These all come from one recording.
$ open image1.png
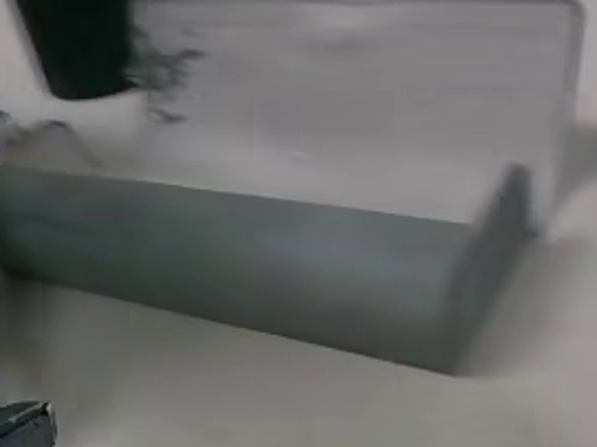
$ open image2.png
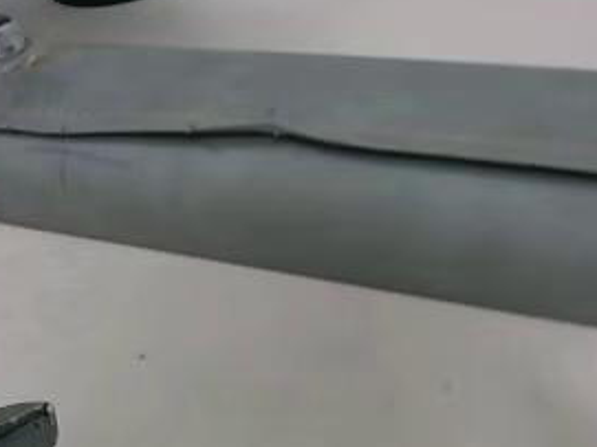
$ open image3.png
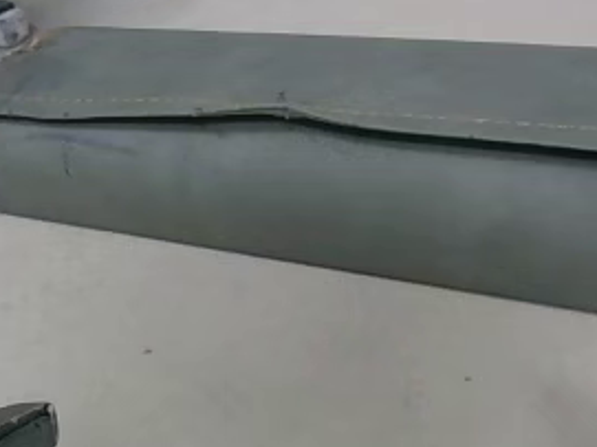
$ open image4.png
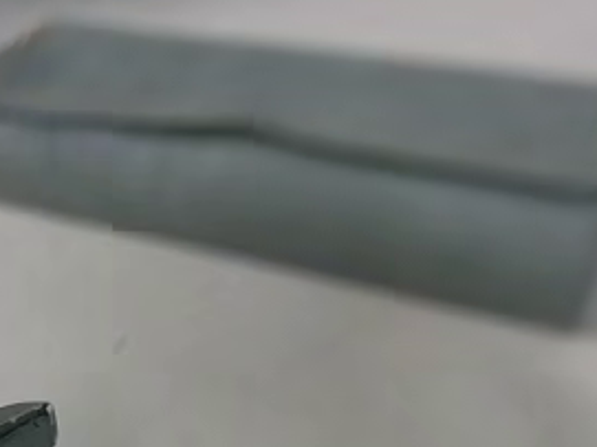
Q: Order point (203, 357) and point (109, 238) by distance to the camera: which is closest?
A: Point (203, 357), it seems.
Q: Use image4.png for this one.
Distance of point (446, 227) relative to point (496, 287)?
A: ~1.5cm
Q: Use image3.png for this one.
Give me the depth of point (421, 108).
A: Roughly 15.6cm from the viewpoint.
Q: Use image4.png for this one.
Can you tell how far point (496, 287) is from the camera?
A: I'd estimate 16.6cm.
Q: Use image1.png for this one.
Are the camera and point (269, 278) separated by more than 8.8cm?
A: yes
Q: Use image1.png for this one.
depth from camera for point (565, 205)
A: 23.4cm.
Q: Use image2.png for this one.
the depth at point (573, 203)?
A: Somewhere near 15.2cm.
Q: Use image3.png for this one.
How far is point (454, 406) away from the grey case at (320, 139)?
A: Estimated: 5.4cm.
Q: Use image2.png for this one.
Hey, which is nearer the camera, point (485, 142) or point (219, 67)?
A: Point (485, 142) is closest.
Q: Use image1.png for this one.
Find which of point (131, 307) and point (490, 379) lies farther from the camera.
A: Looks like point (131, 307).
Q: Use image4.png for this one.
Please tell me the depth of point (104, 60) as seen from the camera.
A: 20.6cm or so.
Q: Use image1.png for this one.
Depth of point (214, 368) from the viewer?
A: It's about 20.2cm away.
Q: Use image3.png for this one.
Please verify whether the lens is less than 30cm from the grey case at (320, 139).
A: yes
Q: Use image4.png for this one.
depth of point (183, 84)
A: Roughly 19.2cm from the viewpoint.
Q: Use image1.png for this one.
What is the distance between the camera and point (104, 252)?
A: I'd estimate 21.5cm.
